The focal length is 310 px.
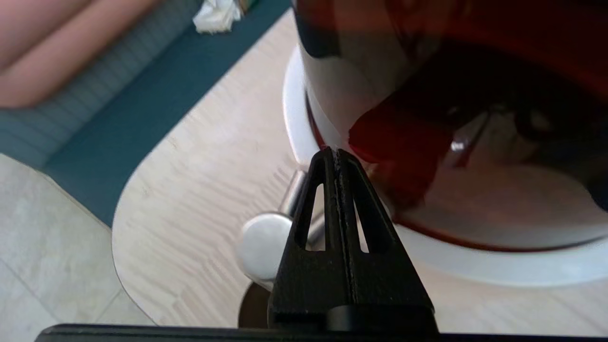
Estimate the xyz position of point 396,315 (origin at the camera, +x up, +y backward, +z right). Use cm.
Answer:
(-3.1, -6.4, 2.0)

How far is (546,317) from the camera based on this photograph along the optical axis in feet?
0.975

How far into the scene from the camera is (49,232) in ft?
4.184

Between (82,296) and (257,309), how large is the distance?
1284mm

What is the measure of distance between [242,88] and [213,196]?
0.188 m

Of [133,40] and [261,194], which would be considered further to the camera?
[133,40]

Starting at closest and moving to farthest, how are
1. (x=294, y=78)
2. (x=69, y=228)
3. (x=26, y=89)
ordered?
(x=294, y=78) → (x=26, y=89) → (x=69, y=228)

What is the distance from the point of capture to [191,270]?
14.76 inches

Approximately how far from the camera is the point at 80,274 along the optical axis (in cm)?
116.9

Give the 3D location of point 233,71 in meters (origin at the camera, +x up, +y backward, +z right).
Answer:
(0.170, -0.511, -0.117)

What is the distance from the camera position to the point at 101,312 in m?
1.093

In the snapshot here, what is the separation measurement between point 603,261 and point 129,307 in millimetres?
1305

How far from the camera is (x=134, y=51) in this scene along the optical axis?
36.72 inches

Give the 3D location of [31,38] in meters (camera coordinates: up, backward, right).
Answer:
(0.323, -0.733, -0.661)

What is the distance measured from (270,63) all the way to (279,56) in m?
0.021

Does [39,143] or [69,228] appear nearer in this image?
[39,143]

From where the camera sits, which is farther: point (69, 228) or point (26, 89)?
point (69, 228)

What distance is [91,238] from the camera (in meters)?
1.234

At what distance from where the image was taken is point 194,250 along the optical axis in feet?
1.265

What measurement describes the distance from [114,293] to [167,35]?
94.4 centimetres

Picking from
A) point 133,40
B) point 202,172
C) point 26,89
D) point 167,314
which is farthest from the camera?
point 133,40

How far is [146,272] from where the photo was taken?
38.2 cm

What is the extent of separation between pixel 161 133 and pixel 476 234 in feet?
2.781
